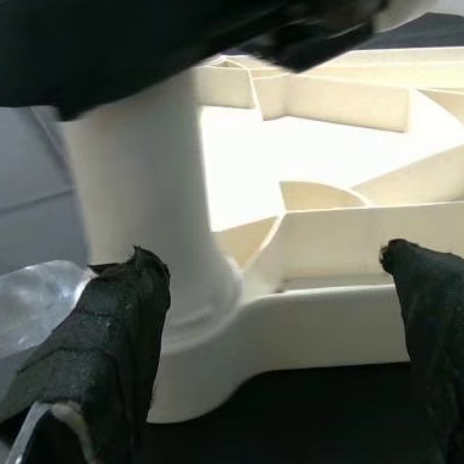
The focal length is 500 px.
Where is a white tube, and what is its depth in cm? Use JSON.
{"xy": [134, 149], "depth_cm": 11.8}
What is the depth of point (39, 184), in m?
0.318
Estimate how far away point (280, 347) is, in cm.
17.0
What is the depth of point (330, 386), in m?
0.173
